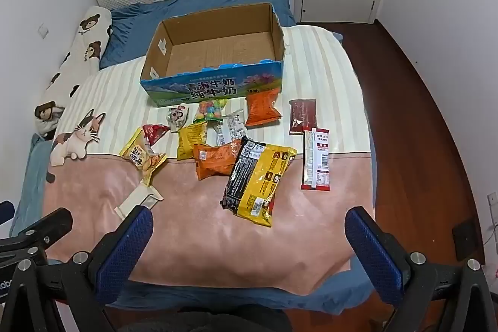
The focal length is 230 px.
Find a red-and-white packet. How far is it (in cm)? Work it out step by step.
Location: (315, 178)
Endpoints: (315, 189), (318, 128)
Size in the image = sqrt((318 - 315)^2 + (189 - 128)^2) = 61 px
Physical size ≈ 12.8 cm
Distance from the camera = focal length * physical size / size in the image = 230 * 12.8 / 61 = 48.3 cm
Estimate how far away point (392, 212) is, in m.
1.119
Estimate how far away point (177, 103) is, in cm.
56.3
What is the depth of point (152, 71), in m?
0.549
